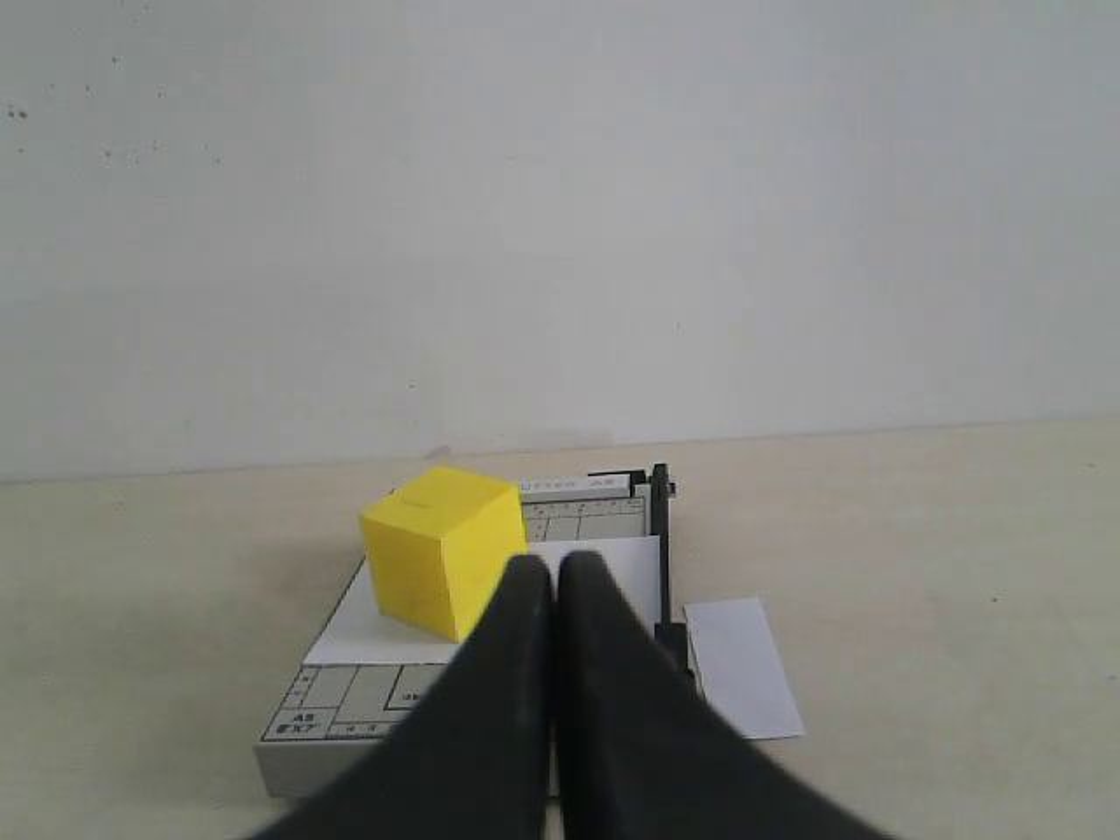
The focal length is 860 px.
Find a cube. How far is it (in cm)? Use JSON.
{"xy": [441, 538], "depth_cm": 41.2}
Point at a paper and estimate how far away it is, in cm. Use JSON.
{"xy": [741, 669], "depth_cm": 44.8}
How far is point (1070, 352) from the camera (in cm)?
63.8
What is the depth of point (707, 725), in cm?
7.6
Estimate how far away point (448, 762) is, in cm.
6.9
